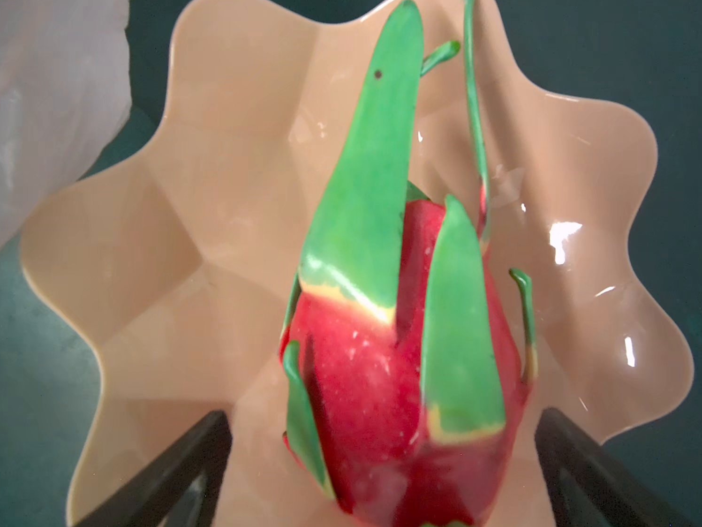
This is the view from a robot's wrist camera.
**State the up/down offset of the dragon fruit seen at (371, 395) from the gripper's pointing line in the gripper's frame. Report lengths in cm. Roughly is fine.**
Up 2 cm

